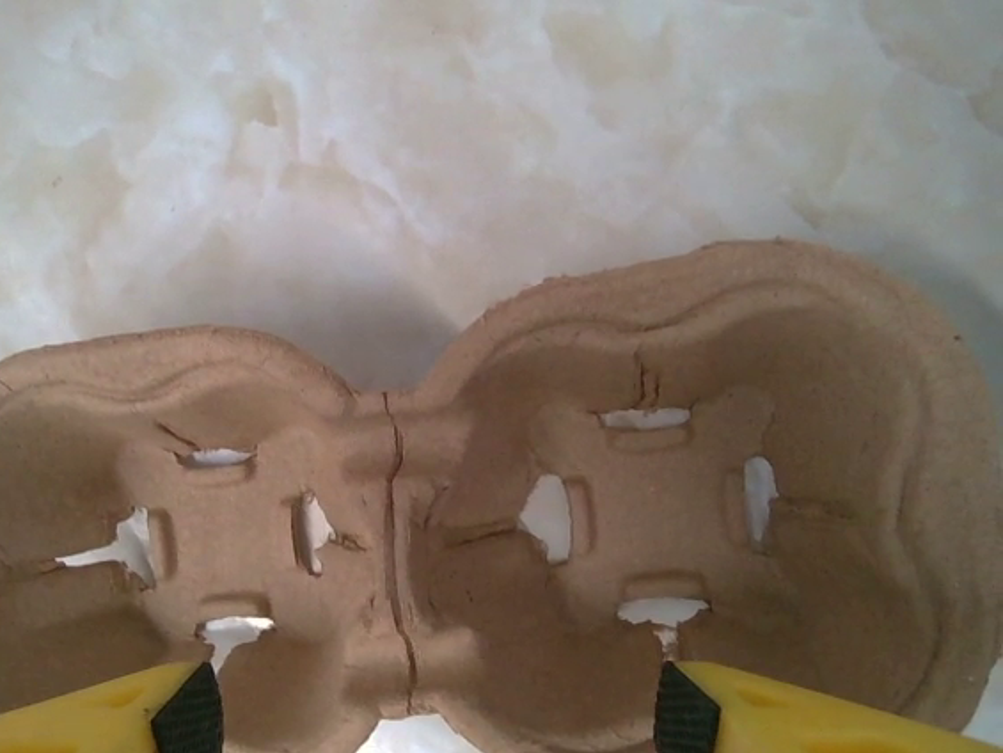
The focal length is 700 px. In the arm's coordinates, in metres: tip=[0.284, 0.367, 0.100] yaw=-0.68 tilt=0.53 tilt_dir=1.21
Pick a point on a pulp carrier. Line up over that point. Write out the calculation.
Pulp carrier: at (400, 515)
Spot straight below the gripper: (489, 602)
Error right in the picture ~ -0.016 m
Error up in the picture ~ 0.021 m
Picture right, in the arm's axes = (cos(yaw), sin(yaw)) = (cos(-0.68), sin(-0.68)) = (0.778, -0.629)
Picture up, in the arm's axes = (-sin(yaw), cos(yaw)) = (0.629, 0.778)
Move = error right * picture right + error up * picture up = -0.016 * (0.778, -0.629) + 0.021 * (0.629, 0.778) = (0.001, 0.026) m
New position = tip + move = (0.284, 0.367) + (0.001, 0.026) = (0.285, 0.393) m
Distance to move = sqrt(0.001**2 + 0.026**2) = 0.026 m
Lined up to begin with (within 0.02 m)? 0.026 >= 0.02, so no
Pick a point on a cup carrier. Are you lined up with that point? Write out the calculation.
Cup carrier: at (435, 533)
Spot straight below the gripper: (489, 602)
Error right in the picture ~ -0.010 m
Error up in the picture ~ 0.016 m
Picture right, in the arm's axes = (cos(yaw), sin(yaw)) = (cos(-0.68), sin(-0.68)) = (0.778, -0.629)
Picture up, in the arm's axes = (-sin(yaw), cos(yaw)) = (0.629, 0.778)
Move = error right * picture right + error up * picture up = -0.010 * (0.778, -0.629) + 0.016 * (0.629, 0.778) = (0.002, 0.019) m
New position = tip + move = (0.284, 0.367) + (0.002, 0.019) = (0.286, 0.386) m
Distance to move = sqrt(0.002**2 + 0.019**2) = 0.019 m
Lined up (within 0.02 m)? 0.019 < 0.02, so yes
